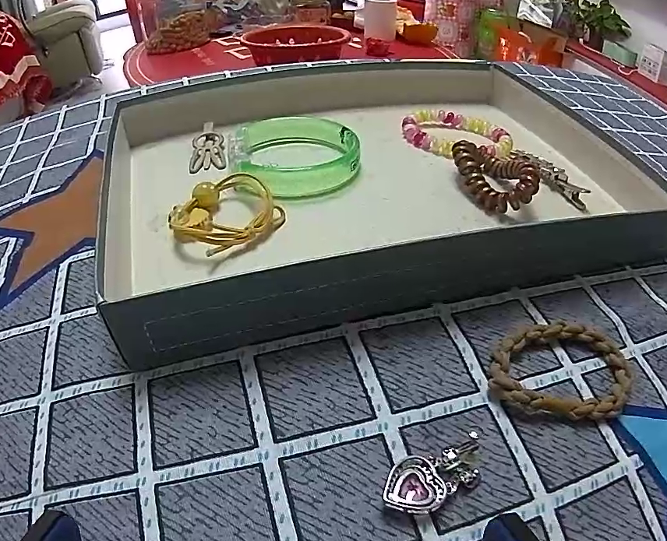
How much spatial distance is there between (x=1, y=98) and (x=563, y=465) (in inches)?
73.11

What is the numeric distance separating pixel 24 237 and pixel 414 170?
0.722 ft

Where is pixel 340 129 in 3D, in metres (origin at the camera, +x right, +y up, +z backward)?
(0.005, 0.082, -0.270)

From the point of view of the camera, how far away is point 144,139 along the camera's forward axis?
0.30 meters

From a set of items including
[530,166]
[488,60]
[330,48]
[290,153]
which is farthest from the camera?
[488,60]

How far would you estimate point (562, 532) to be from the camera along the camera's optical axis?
0.12 meters

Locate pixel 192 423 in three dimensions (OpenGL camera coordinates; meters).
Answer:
(-0.045, -0.048, -0.144)

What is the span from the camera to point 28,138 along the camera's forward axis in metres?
0.35

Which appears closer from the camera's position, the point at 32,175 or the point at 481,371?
the point at 481,371

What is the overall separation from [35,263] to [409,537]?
0.21 metres

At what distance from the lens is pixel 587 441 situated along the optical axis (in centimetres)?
14.1

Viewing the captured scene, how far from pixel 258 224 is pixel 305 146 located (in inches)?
3.65

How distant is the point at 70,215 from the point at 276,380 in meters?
0.17

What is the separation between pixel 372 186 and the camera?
24.7 cm

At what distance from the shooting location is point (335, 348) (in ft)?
0.56

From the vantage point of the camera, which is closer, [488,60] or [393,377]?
[393,377]

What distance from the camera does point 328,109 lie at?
0.33m

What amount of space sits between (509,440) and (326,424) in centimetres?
6.0

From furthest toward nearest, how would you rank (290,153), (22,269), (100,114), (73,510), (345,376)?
1. (100,114)
2. (290,153)
3. (22,269)
4. (345,376)
5. (73,510)

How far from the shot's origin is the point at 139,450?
0.14m

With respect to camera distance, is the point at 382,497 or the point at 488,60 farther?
the point at 488,60

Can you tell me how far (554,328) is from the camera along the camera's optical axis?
170 millimetres

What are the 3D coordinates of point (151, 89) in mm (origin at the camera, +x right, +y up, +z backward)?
(-158, 174, -400)
